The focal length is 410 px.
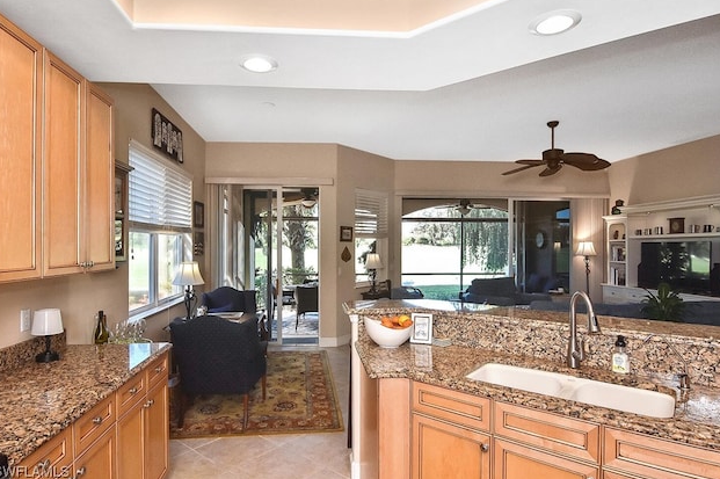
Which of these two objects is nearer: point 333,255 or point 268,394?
point 268,394

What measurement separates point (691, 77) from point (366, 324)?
357 cm

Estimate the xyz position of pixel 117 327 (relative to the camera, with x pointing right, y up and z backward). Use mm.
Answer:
(-1718, -625, -2896)

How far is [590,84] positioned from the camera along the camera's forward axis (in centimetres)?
364

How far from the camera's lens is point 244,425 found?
3.20 metres

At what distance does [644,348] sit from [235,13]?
2.33 meters

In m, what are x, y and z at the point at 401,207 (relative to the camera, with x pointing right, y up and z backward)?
(0.72, 0.56, -7.03)

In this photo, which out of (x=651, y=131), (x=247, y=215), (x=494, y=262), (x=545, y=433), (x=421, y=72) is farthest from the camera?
(x=494, y=262)

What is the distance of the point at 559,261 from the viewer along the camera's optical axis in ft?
25.2

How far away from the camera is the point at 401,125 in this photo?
4974 millimetres

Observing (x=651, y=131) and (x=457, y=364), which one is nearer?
(x=457, y=364)

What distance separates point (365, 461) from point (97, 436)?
129 centimetres

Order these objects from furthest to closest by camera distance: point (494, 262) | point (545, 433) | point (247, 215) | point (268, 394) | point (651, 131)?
point (494, 262), point (247, 215), point (651, 131), point (268, 394), point (545, 433)

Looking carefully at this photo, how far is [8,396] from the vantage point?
5.15 ft

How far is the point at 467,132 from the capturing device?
5.27 meters

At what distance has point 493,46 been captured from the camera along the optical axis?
78.3 inches

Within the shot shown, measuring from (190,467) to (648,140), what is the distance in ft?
21.7

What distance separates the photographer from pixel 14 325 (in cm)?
194

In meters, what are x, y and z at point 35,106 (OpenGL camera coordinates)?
(-1.35, 0.56, -1.70)

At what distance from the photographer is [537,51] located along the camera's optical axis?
2.05 meters

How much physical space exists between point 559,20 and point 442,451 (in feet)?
6.22

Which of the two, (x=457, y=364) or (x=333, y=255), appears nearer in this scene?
(x=457, y=364)

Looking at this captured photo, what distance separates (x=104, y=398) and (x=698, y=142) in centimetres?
723
